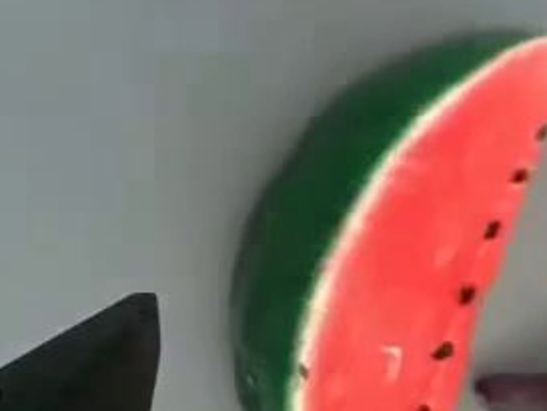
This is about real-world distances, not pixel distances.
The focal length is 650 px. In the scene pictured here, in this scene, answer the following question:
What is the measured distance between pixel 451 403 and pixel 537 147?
2.88 inches

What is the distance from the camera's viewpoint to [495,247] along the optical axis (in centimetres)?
16.3

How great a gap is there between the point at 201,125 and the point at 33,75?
0.042 metres

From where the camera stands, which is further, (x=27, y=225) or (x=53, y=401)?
(x=27, y=225)

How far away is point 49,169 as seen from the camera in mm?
168

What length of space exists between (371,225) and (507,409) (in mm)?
83

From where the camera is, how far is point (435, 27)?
0.524ft

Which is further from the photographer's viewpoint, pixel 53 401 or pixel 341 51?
pixel 341 51

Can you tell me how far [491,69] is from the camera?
137 millimetres

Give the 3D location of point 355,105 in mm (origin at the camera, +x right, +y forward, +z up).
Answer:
(20, 157, 24)

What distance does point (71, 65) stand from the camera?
6.38 inches

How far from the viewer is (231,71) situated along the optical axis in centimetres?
16.2

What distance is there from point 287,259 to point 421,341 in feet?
0.131

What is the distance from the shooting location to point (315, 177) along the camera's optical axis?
15.0 centimetres

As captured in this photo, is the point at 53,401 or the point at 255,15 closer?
the point at 53,401

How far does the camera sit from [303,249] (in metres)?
0.141

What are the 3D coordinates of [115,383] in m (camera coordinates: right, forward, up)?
(-0.021, 0.086, -0.023)

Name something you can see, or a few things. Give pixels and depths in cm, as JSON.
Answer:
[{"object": "watermelon slice", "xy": [395, 293], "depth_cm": 14.5}]
